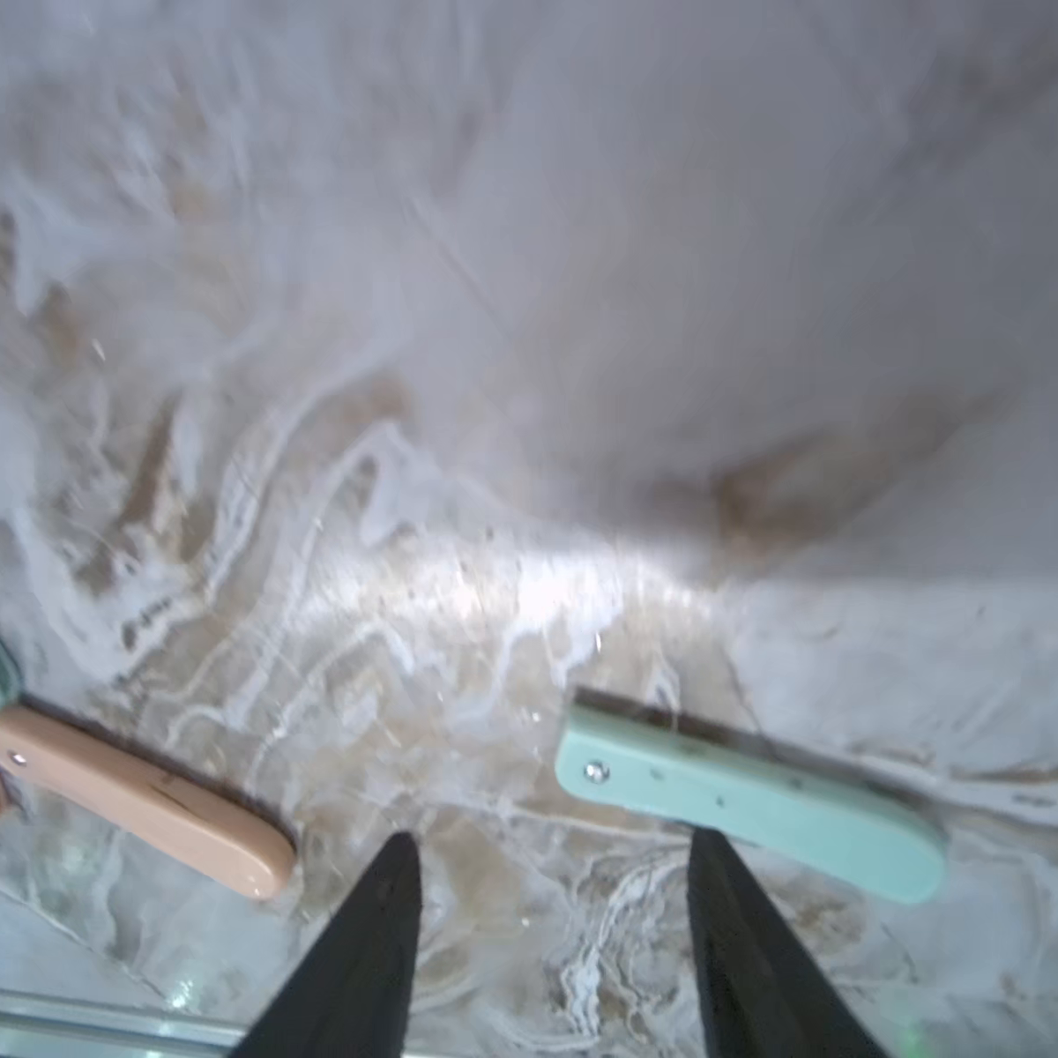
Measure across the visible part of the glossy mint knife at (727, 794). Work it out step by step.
Real size ≈ 9.3 cm
Edge pixels: (562, 736), (943, 870)
Apparent size = √((943 - 562)² + (870 - 736)²) = 404 px
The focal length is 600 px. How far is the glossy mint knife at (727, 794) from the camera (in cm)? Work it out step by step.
Depth = focal length · real size / apparent size = 600 · 9.3 / 404 = 13.8 cm
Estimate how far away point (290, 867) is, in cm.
17.9
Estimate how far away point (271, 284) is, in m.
0.127
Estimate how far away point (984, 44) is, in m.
0.096
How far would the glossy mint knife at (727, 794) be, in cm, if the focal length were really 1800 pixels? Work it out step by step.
Depth = focal length · real size / apparent size = 1800 · 9.3 / 404 = 41.4 cm
